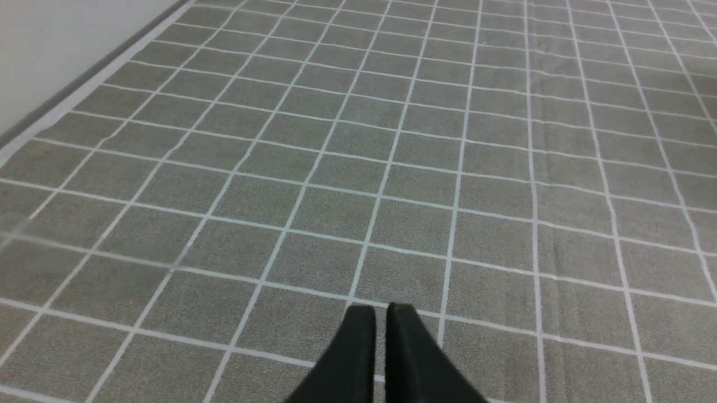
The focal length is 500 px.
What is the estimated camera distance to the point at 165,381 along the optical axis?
23.3cm

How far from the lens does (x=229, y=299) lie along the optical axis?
0.878ft

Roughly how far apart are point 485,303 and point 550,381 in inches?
1.96

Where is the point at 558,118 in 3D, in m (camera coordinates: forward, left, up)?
(0.410, -0.159, 0.072)

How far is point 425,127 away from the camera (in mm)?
393

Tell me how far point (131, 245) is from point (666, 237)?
0.32m

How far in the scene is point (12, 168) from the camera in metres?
0.34

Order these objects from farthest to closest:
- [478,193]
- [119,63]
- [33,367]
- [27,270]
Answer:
[119,63] > [478,193] > [27,270] > [33,367]

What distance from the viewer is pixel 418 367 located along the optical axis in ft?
0.28

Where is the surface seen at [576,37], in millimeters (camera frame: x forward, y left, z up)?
(525, -222, 176)

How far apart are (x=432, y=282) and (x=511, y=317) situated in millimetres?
45

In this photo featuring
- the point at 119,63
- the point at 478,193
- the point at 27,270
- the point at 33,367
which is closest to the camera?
the point at 33,367

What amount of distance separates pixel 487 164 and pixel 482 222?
0.06 m

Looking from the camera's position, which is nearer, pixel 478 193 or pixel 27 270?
pixel 27 270

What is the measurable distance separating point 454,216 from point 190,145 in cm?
19.4

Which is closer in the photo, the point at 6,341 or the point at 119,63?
the point at 6,341

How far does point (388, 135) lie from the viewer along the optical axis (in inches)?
15.09

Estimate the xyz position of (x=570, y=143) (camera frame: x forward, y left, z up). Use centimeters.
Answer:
(38.5, -15.9, 4.9)

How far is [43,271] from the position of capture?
27.6cm

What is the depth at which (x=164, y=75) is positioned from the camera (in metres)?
0.43

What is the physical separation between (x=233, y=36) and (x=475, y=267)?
0.35 m

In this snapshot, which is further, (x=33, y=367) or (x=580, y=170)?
(x=580, y=170)

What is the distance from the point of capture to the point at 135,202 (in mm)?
319
